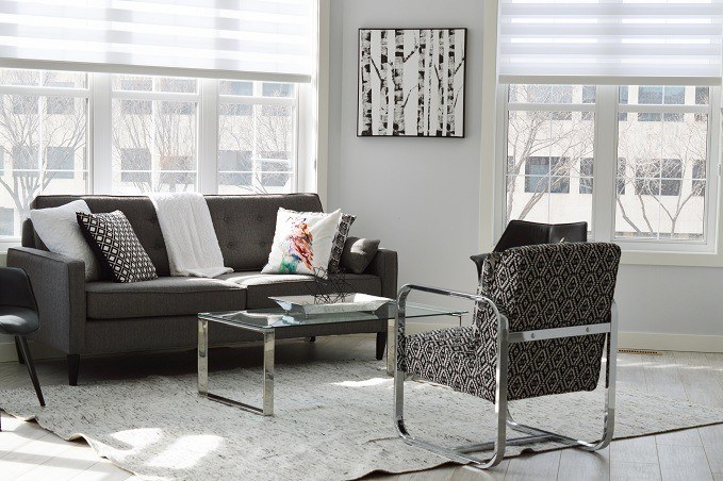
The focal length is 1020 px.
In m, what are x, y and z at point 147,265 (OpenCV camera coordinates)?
(-1.14, 0.13, 5.46)

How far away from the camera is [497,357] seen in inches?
141

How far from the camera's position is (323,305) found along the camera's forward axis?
4.83 metres

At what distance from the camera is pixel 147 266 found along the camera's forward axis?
17.9 ft

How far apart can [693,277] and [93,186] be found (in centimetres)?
374

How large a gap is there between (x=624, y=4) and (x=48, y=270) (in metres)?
3.83

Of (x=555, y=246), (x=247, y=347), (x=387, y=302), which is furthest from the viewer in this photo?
(x=247, y=347)

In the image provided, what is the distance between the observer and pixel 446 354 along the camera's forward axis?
151 inches

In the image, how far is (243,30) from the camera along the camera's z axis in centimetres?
645

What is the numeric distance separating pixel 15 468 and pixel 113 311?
4.77 feet

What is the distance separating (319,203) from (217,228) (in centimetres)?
68

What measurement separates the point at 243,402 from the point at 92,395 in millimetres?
722

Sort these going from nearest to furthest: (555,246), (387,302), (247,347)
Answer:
(555,246) → (387,302) → (247,347)

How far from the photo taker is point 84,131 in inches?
241

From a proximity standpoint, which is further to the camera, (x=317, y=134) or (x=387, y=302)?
(x=317, y=134)

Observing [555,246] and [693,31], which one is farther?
[693,31]

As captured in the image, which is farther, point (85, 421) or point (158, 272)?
point (158, 272)

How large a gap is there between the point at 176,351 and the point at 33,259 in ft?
3.67

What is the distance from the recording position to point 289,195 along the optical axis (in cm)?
635

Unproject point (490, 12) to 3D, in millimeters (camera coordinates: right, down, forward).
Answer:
(813, -1440, 6449)

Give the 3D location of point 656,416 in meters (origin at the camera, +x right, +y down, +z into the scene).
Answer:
(1.33, 0.79, 4.60)

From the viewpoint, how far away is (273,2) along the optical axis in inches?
256

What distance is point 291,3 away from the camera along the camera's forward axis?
21.5ft
